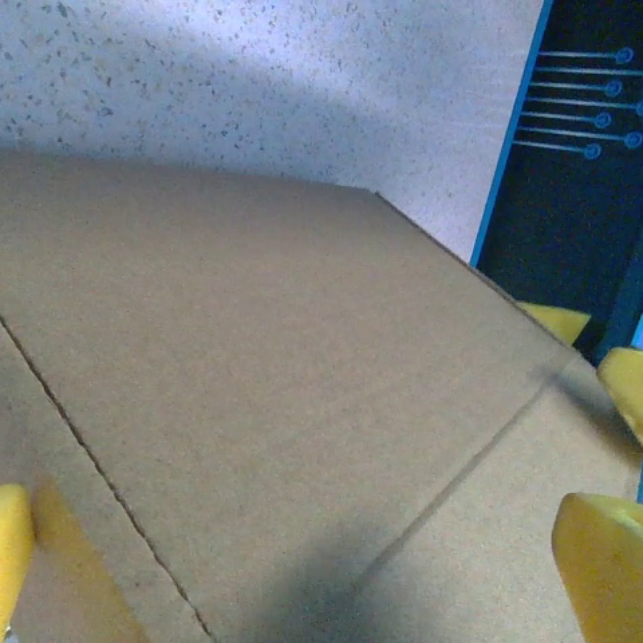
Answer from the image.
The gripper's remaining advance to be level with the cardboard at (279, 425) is 0.031 meters.
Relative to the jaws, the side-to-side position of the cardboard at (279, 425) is 0.002 meters left.
